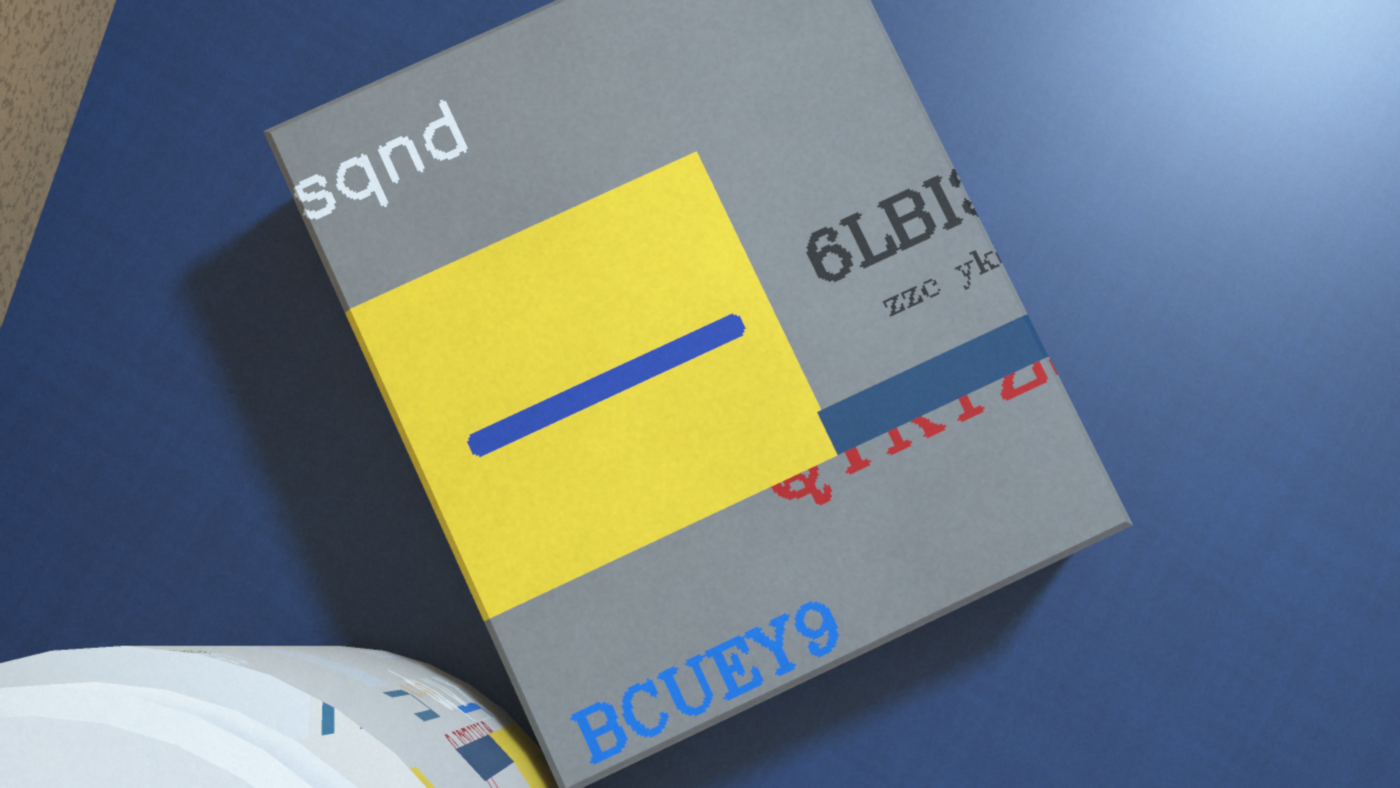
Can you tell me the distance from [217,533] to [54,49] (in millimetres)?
66

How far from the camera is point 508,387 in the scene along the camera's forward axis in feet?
0.713

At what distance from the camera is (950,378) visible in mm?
218

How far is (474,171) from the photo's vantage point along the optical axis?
221 mm

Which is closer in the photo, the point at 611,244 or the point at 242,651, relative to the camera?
the point at 242,651

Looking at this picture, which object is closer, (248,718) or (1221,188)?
(248,718)

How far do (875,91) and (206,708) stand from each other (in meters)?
0.122

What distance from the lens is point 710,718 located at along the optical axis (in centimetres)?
21.2

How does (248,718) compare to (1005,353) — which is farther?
(1005,353)

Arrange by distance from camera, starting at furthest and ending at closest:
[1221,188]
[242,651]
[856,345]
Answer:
[1221,188], [856,345], [242,651]

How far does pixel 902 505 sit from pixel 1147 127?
7.1cm

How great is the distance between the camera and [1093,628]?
0.241 m

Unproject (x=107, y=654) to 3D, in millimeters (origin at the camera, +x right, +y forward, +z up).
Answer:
(-47, 144, -21)

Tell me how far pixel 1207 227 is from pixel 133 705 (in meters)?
0.169

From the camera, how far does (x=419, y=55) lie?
251 millimetres

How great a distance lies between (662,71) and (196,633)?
0.312 feet

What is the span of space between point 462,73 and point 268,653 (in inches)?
3.29

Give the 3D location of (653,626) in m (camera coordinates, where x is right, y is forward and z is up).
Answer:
(-0.005, 0.214, -0.027)

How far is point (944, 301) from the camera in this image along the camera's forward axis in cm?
21.9

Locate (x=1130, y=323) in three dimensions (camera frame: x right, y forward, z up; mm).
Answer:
(58, 247, 9)

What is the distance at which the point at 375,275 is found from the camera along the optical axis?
219 millimetres

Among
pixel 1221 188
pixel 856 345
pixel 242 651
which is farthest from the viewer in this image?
pixel 1221 188

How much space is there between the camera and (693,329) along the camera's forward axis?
0.218 meters
